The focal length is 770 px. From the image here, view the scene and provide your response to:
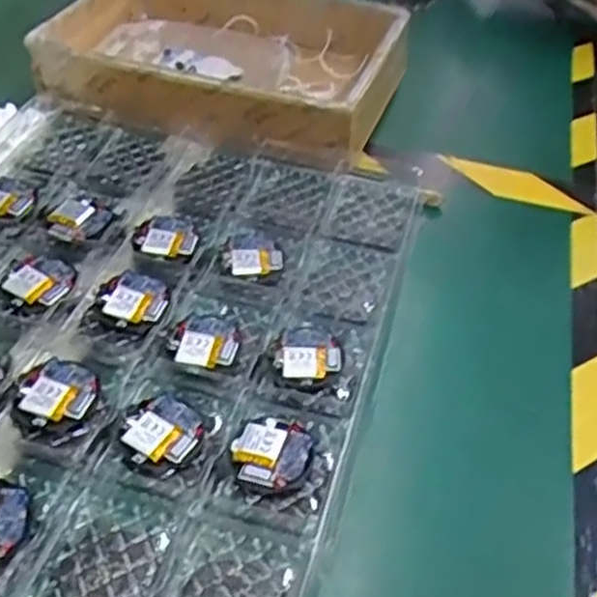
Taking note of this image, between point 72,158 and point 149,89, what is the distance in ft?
0.260

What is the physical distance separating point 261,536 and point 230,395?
8.3cm

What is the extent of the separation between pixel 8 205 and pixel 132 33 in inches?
9.87

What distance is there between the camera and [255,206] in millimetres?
526

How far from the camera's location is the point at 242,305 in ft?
1.519

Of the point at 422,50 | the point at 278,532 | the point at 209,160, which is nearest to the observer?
the point at 278,532

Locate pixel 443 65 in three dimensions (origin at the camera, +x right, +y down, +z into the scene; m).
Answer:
(0.153, -0.245, 0.800)

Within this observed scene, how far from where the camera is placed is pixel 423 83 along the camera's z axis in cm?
82.9

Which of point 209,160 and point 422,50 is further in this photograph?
point 422,50

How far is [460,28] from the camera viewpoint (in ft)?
2.577

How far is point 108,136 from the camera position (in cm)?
57.3

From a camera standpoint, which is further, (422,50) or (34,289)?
(422,50)

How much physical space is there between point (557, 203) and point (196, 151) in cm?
27.7

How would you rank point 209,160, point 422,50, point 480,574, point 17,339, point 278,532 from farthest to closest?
point 422,50 > point 480,574 > point 209,160 > point 17,339 > point 278,532

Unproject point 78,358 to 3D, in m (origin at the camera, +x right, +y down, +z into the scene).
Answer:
(-0.121, 0.033, 0.431)

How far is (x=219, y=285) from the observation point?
47.0cm

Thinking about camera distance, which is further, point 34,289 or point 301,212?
point 301,212

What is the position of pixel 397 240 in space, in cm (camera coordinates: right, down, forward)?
(6.5, -3.8, 50.4)

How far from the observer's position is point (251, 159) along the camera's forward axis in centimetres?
55.8

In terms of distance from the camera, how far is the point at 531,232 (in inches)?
23.53

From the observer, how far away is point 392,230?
20.28 inches

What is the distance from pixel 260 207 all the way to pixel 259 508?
22.5 centimetres

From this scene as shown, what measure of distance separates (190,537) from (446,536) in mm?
424
